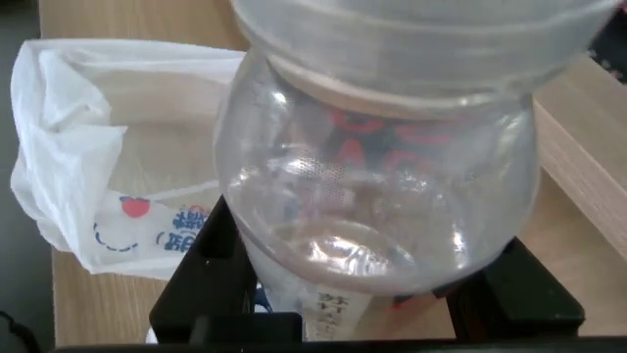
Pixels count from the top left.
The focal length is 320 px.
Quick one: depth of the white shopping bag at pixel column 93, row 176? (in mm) 261
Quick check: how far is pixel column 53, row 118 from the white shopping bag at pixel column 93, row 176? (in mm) 66
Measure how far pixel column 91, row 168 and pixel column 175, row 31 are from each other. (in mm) 295
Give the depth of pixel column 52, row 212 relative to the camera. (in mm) 247
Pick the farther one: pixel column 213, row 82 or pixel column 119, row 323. pixel column 213, row 82
